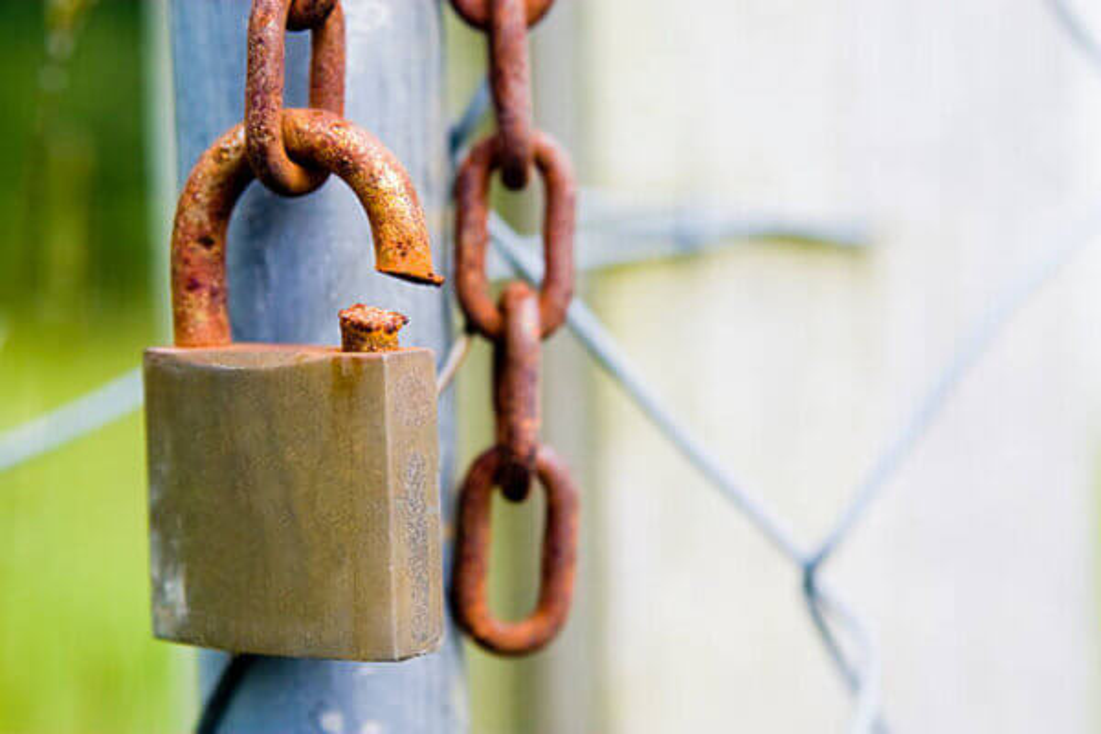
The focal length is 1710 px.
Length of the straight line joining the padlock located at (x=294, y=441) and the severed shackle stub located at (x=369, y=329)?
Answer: Approx. 0.019 meters.
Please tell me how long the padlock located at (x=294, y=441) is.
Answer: Approx. 0.071 meters.
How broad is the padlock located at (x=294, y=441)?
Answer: Approx. 0.037 meters.
